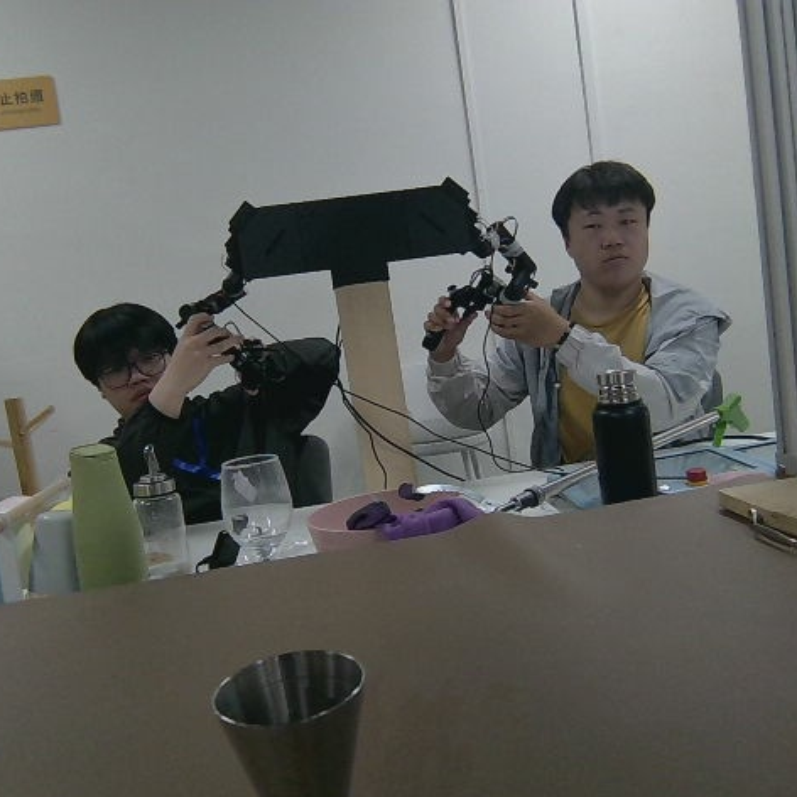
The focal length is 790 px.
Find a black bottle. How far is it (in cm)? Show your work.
Location: (623, 460)
Opposite edges: (594, 438), (651, 432)
Size in pixels = sqrt((651 - 594)^2 + (438 - 432)^2) = 57 px
Actual size ≈ 6.8 cm
Distance from the camera = focal length * actual size / size in pixels = 790 * 6.8 / 57 = 94.2 cm
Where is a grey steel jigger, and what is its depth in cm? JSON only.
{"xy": [316, 693], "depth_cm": 26.1}
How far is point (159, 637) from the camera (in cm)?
62.3
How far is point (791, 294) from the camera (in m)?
0.797
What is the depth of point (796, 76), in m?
0.781
